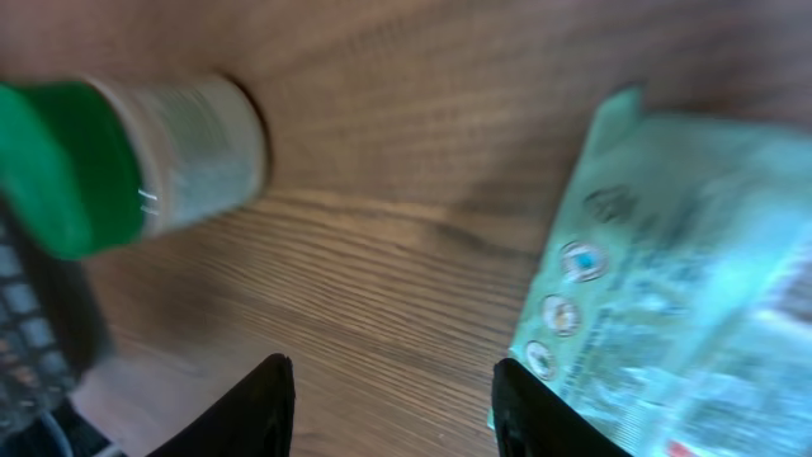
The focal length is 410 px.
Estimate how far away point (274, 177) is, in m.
0.206
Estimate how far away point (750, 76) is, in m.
0.100
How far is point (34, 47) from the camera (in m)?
0.303
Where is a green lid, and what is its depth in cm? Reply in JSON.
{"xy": [69, 165], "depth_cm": 13.3}
